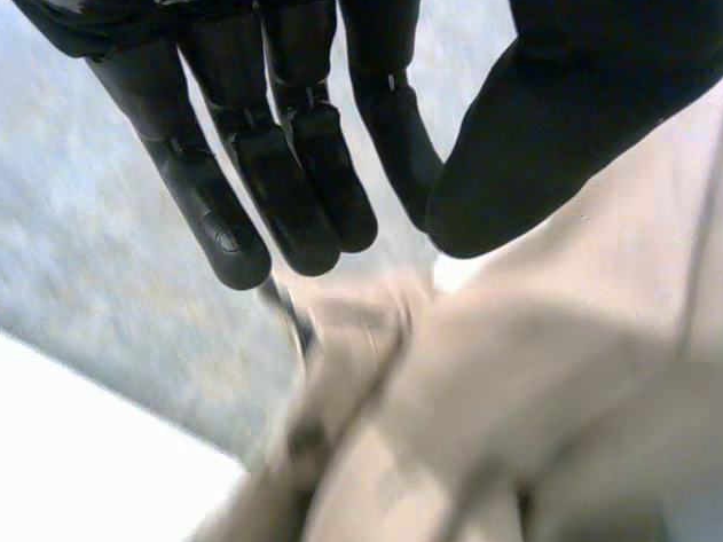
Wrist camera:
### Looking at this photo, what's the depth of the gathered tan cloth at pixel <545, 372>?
Its depth is about 15.9 centimeters.

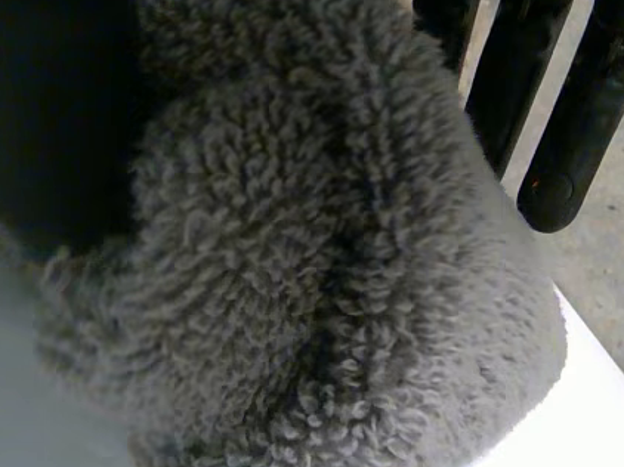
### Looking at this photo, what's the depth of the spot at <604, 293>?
Its depth is about 59.3 centimeters.

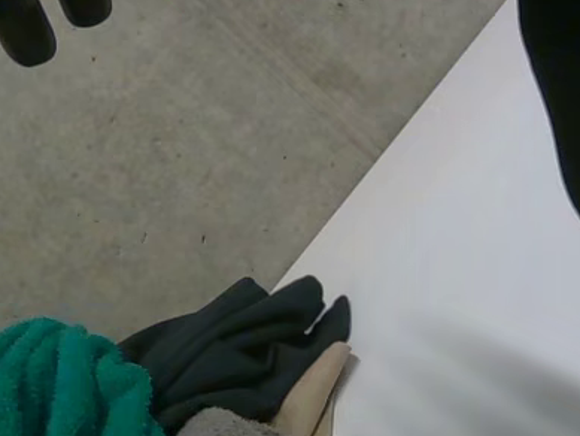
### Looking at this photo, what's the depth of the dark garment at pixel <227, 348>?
Its depth is about 41.1 centimeters.

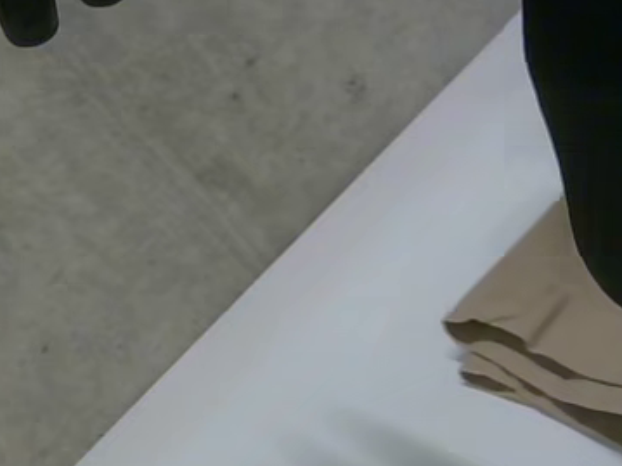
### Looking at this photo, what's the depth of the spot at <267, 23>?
Its depth is about 70.9 centimeters.

